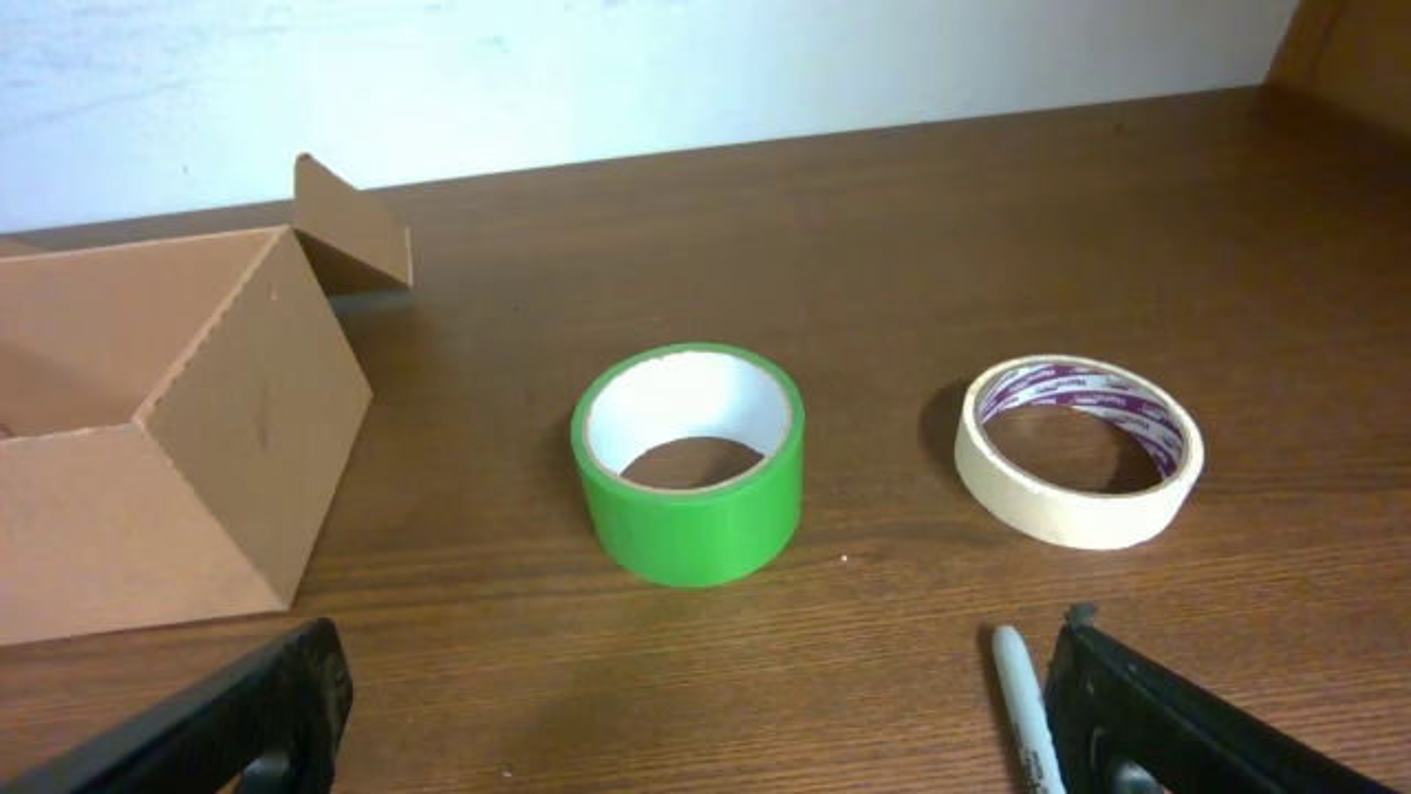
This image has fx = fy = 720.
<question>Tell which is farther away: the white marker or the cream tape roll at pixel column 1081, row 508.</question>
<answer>the cream tape roll</answer>
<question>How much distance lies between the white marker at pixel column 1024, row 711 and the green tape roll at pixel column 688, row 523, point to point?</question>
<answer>123 mm</answer>
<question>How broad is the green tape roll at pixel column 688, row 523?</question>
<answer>82 mm</answer>
